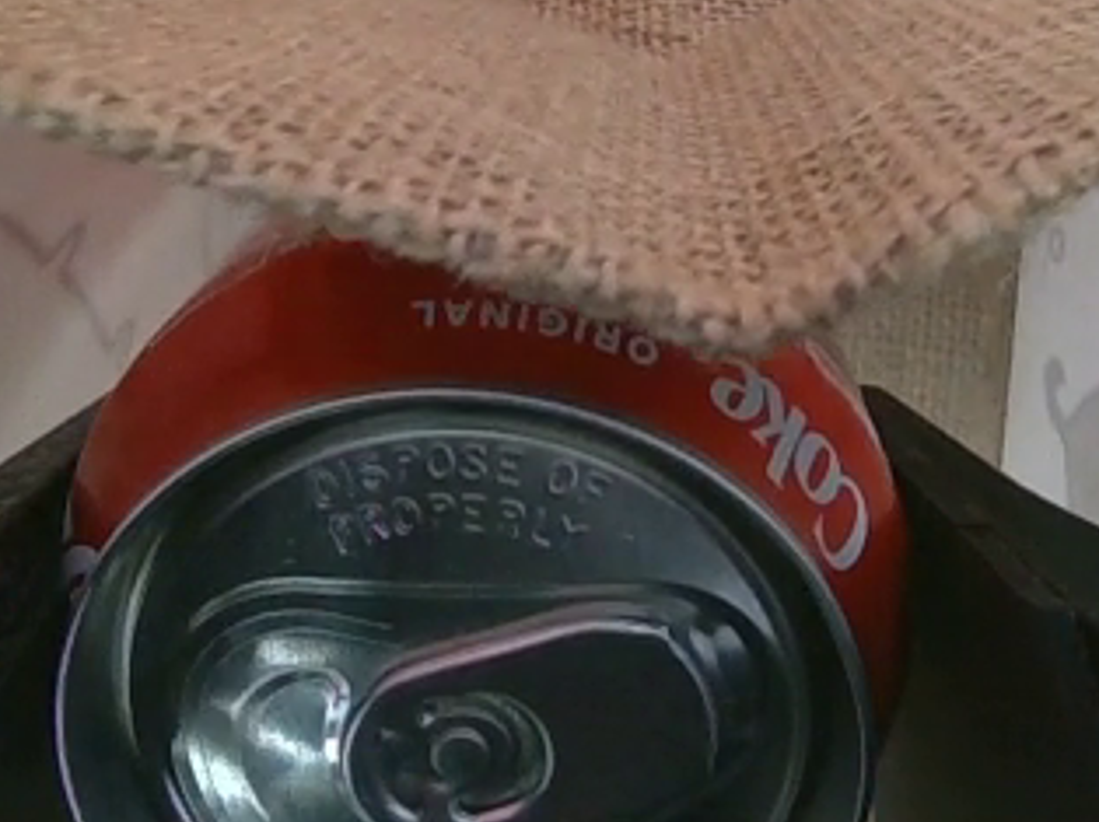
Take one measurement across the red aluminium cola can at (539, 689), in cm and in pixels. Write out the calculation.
Actual size ≈ 5.8 cm
Endpoints: (81, 589), (874, 763)
Apparent size = √((874 − 81)² + (763 − 589)²) = 812 px
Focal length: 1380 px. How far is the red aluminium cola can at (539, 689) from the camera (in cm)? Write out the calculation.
Depth = focal length × actual size / apparent size = 1380 × 5.8 / 812 = 9.9 cm
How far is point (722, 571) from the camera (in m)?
0.093
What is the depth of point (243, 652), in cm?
9.4
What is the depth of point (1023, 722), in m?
0.094
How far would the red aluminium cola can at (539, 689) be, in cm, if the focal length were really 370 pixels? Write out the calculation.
Depth = focal length × actual size / apparent size = 370 × 5.8 / 812 = 2.6 cm
